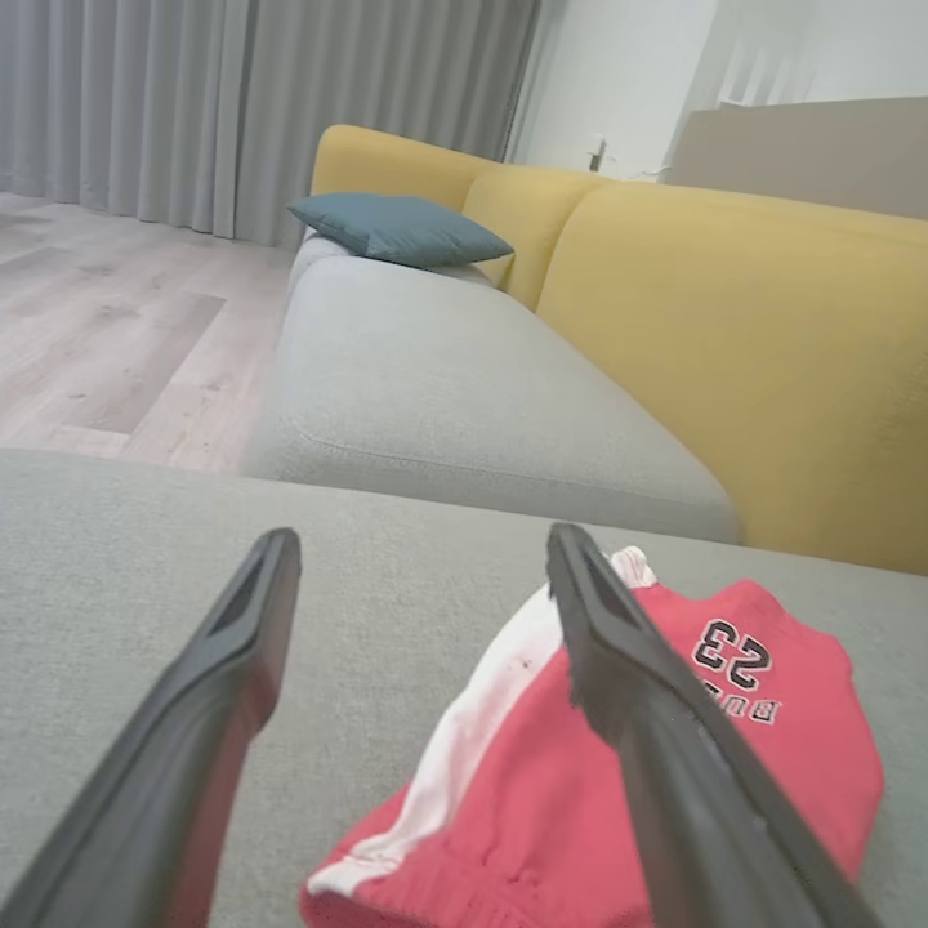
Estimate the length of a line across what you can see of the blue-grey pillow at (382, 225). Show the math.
True size: about 64.2 cm
Edges: (289, 206), (510, 251)
Apparent size = sqrt((510 - 289)^2 + (251 - 206)^2) = 226 px
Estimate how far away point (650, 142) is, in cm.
181.7
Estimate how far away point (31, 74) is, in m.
3.012
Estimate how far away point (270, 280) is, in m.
2.754
